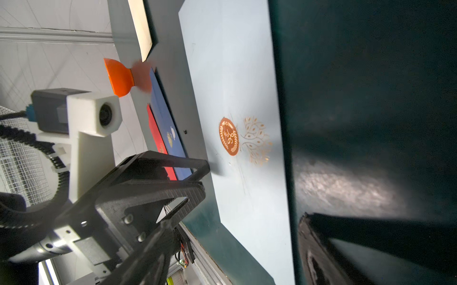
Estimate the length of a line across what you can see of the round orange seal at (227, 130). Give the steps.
Actual span ≈ 3.1 cm
Edge pixels: (223, 117), (235, 154)
Span in pixels = √((235 - 223)² + (154 - 117)²) = 39 px
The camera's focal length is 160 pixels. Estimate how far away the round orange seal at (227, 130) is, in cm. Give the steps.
Depth = focal length × actual span / span in pixels = 160 × 3.1 / 39 = 12.7 cm
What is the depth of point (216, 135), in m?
0.15
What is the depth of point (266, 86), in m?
0.09
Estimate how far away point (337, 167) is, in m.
0.07
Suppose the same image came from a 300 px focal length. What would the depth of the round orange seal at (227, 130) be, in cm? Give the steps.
Depth = focal length × actual span / span in pixels = 300 × 3.1 / 39 = 23.8 cm
